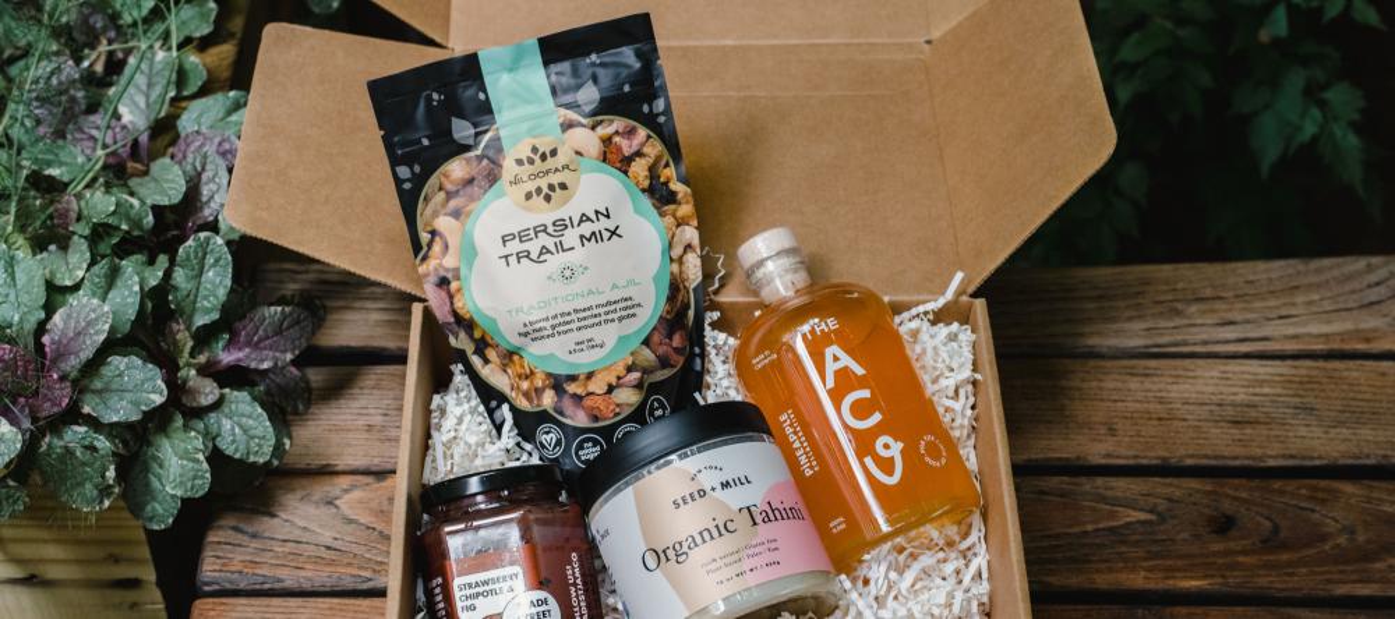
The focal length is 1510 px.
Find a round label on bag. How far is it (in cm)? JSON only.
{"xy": [567, 264], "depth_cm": 73.5}
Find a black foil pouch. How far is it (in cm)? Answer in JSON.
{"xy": [553, 232], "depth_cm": 73.3}
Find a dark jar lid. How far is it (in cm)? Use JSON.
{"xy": [666, 442], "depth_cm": 67.0}
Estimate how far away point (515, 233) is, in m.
0.732
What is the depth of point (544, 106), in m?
0.732
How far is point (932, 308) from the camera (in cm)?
75.0
